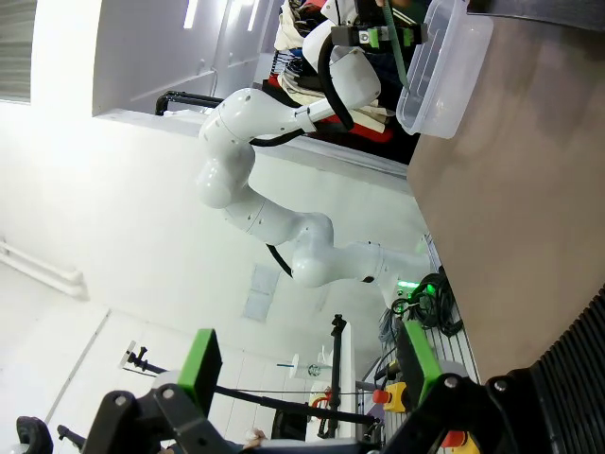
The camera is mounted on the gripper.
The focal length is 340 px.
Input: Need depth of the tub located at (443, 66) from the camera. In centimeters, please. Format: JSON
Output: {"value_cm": 57}
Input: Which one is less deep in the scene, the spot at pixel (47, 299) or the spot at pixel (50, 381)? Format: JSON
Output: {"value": "spot at pixel (50, 381)"}
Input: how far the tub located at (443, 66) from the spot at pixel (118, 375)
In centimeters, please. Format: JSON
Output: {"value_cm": 298}
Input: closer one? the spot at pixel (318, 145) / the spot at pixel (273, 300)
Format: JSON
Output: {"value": "spot at pixel (318, 145)"}
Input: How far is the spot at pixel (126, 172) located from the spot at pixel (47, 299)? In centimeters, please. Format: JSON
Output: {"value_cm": 179}
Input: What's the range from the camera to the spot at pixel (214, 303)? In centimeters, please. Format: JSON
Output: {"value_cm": 263}
